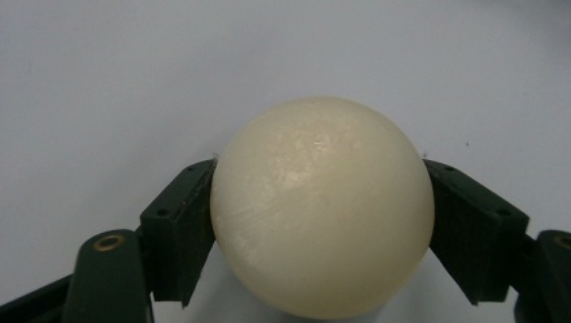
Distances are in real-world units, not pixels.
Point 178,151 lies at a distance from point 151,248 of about 7 cm.
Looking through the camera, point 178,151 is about 13 cm away.
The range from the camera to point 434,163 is 9 cm.
